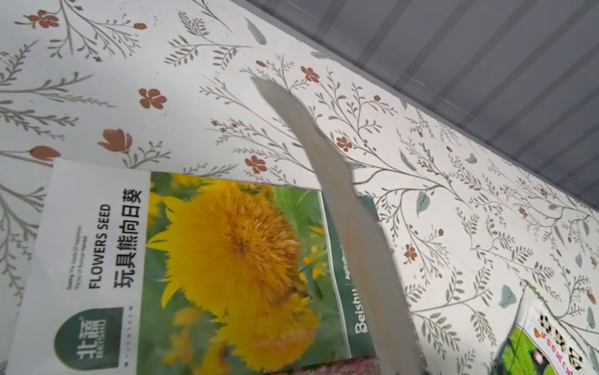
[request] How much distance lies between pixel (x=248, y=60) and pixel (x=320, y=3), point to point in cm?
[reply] 12
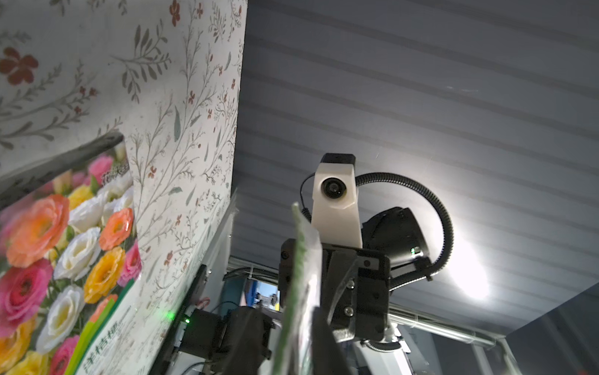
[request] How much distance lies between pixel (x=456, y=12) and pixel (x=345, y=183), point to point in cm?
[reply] 37
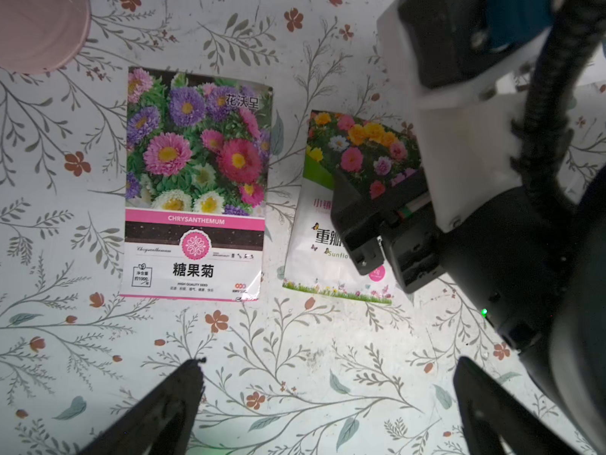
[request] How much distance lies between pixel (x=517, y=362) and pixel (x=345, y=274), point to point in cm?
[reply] 20
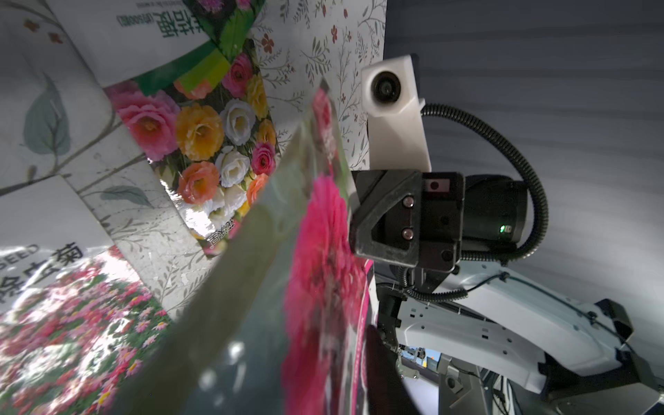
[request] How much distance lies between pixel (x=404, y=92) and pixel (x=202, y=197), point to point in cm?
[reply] 16
